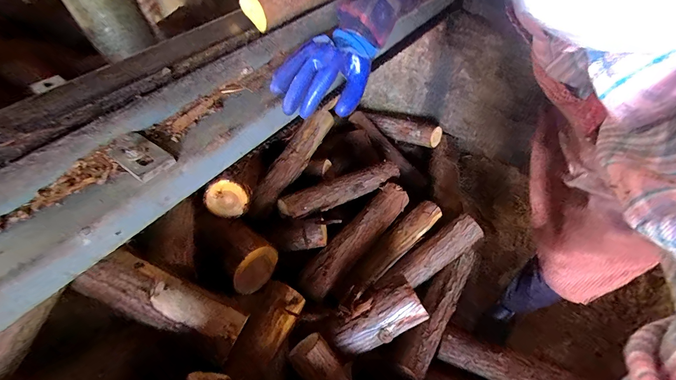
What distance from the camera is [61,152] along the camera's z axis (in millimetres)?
331

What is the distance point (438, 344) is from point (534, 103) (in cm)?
96.1

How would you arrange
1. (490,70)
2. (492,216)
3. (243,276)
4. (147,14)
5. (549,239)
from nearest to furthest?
1. (549,239)
2. (243,276)
3. (147,14)
4. (490,70)
5. (492,216)

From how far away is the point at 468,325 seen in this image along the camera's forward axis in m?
1.172

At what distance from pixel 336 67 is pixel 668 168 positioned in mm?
337

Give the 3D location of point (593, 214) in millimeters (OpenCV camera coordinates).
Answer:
(448, 43, 536)

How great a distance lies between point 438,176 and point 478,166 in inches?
7.44

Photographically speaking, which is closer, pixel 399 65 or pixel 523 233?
pixel 523 233

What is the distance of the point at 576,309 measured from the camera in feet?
3.362

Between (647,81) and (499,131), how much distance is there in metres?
1.375

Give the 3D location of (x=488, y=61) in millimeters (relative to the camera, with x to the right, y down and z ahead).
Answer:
(580, -496, 1178)

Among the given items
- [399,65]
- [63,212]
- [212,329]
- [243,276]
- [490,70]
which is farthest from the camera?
[399,65]

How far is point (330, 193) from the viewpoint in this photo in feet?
3.421

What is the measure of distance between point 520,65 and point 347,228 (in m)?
0.877

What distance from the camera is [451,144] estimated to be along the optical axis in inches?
58.19

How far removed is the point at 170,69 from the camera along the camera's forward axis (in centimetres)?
48.7

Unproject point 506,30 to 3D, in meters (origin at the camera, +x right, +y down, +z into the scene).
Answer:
(0.610, -0.577, 1.104)

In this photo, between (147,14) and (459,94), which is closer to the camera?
(147,14)

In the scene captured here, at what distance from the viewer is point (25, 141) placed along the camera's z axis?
0.392m

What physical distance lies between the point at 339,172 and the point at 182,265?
2.670 ft

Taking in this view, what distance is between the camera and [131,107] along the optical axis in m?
0.369

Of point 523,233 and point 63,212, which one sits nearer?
point 63,212

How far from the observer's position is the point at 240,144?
1.247ft
